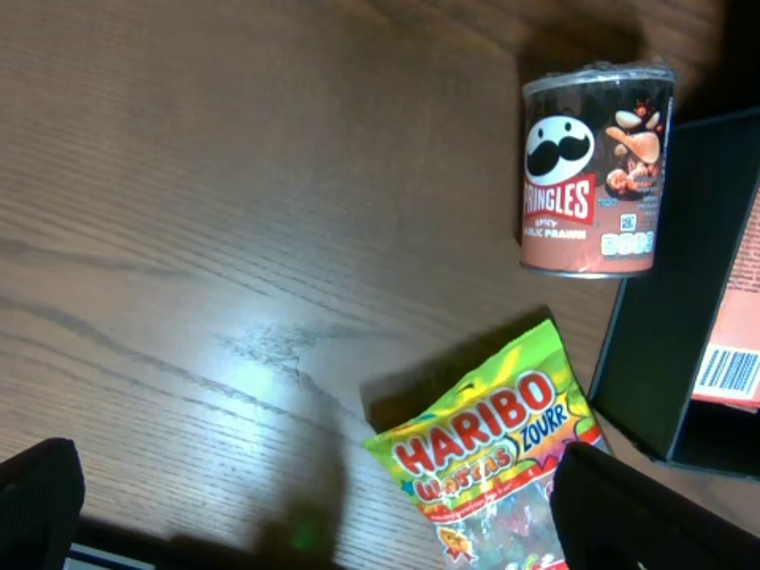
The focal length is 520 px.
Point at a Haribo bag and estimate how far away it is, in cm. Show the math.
Location: (472, 456)
Edges: (436, 524), (591, 418)
Apparent span = √((591 − 436)² + (524 − 418)²) = 188 px
True span ≈ 12.2 cm
Depth = focal length × true span ÷ apparent span = 520 × 12.2 ÷ 188 = 33.7 cm
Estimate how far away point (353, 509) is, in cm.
36.7
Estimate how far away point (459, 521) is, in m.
0.333
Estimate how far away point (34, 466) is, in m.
0.082
